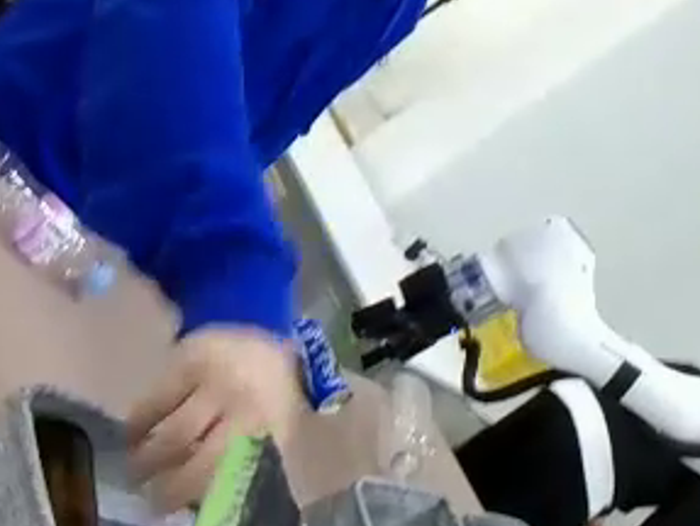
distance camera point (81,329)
Its depth is about 76.9 cm.
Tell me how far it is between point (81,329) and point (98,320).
approx 3.8 cm
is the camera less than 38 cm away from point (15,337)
nope
